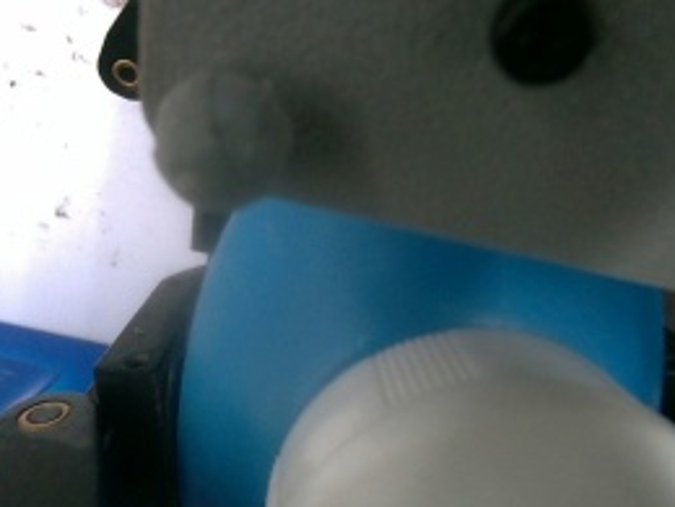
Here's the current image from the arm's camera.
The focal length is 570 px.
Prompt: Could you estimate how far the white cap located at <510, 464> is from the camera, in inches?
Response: 2.0 in.

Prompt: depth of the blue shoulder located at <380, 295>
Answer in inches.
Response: 2.9 in.

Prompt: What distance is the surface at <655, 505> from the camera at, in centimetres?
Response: 4.8 cm.

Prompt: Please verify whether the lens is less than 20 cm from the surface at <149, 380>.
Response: Yes.

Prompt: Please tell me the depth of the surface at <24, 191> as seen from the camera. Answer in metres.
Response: 0.330 m.

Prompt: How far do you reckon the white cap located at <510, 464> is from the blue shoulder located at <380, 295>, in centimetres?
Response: 2.8 cm.

